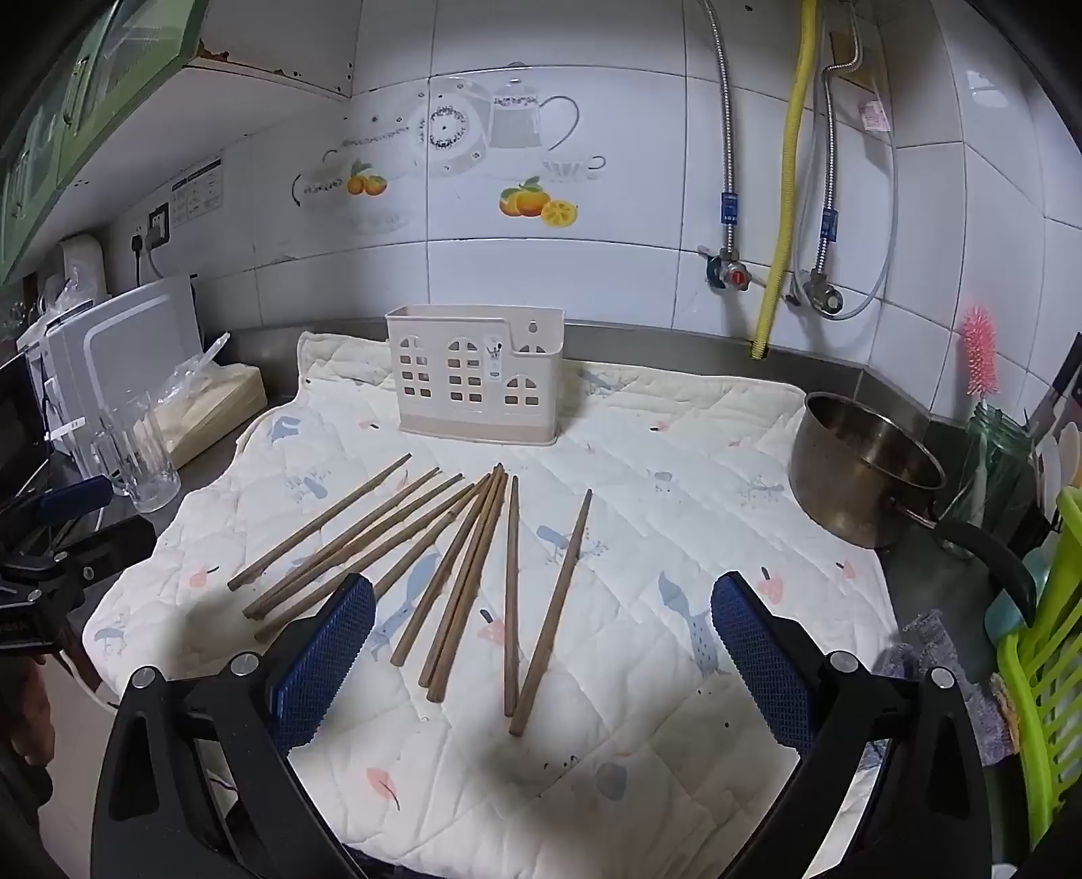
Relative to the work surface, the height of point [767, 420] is 0.021 m.
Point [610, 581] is 0.000 m above the work surface.
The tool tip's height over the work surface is 0.131 m.
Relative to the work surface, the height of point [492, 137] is 0.359 m.
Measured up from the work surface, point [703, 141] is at 0.372 m.
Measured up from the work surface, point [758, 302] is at 0.167 m.
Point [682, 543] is 0.000 m above the work surface.
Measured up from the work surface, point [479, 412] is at 0.035 m.
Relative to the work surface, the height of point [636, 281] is 0.170 m.
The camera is 0.230 m above the work surface.
